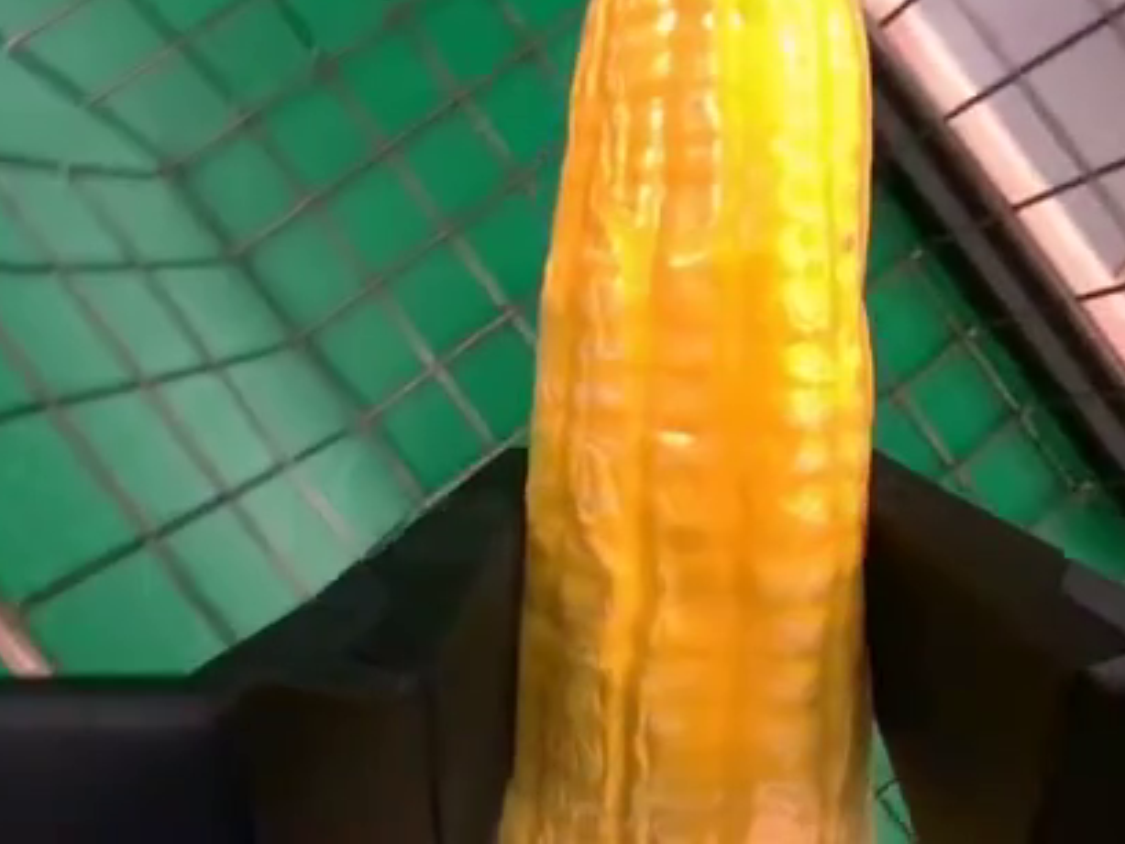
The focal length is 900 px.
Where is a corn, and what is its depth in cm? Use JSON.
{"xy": [691, 350], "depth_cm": 8.2}
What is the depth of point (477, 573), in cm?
7.3
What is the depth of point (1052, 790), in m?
0.066
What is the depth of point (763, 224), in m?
0.082
